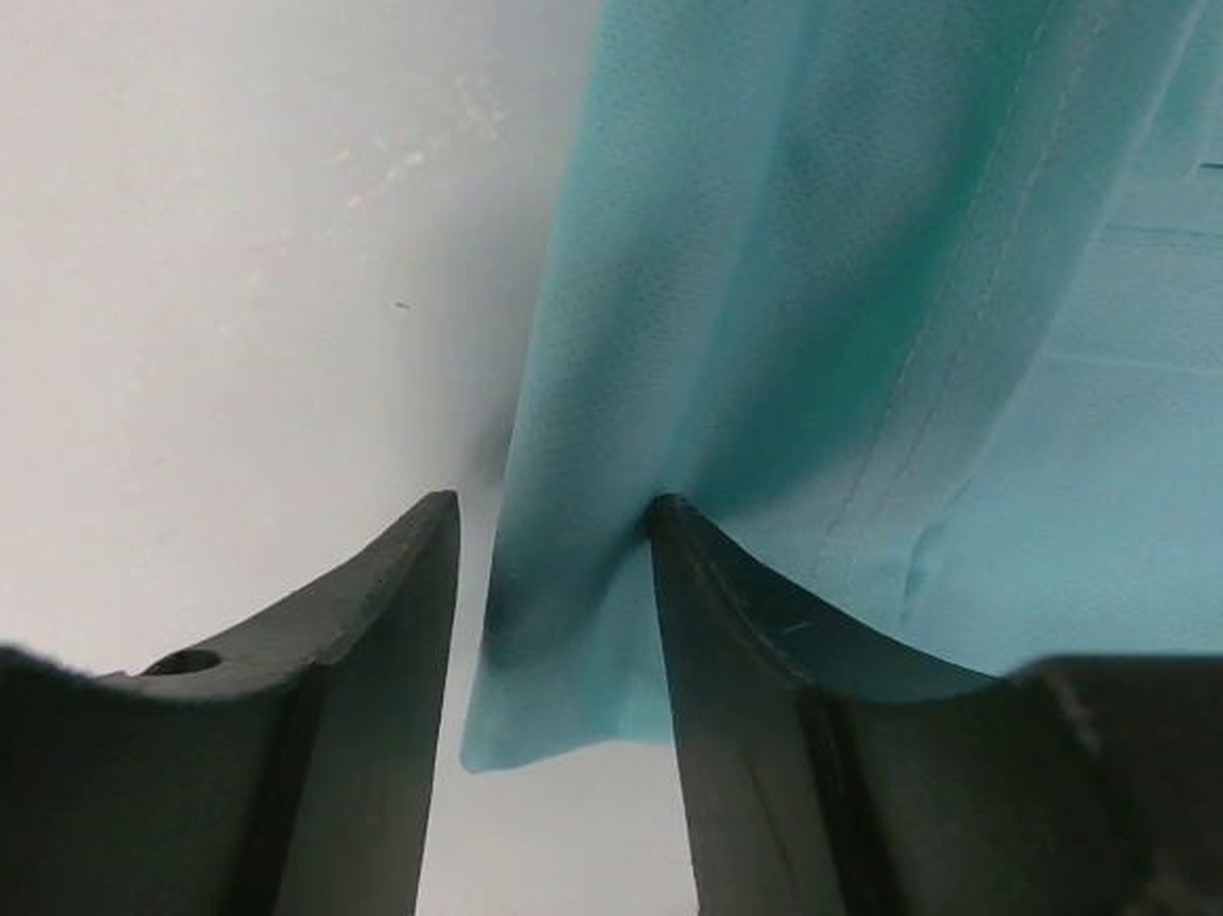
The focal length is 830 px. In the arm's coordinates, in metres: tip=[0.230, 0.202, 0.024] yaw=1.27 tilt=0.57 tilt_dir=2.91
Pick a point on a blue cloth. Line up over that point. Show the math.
Blue cloth: pixel (883, 284)
Where the gripper would land: (553, 510)
Offset right in the picture ≈ 0.054 m
Offset up in the picture ≈ 0.041 m
Picture right, in the arm's axes = (cos(yaw), sin(yaw)) = (cos(1.27), sin(1.27)) = (0.296, 0.955)
Picture up, in the arm's axes = (-sin(yaw), cos(yaw)) = (-0.955, 0.296)
Move = offset right · picture right + offset up · picture up = 0.054 · (0.296, 0.955) + 0.041 · (-0.955, 0.296) = (-0.023, 0.064) m
Target = tip + move = (0.230, 0.202) + (-0.023, 0.064) = (0.207, 0.266) m
Length of the move = √((-0.023)² + 0.064²) = 0.068 m
Lined up before moving (within 0.02 m)? 0.068 ≥ 0.02, so no
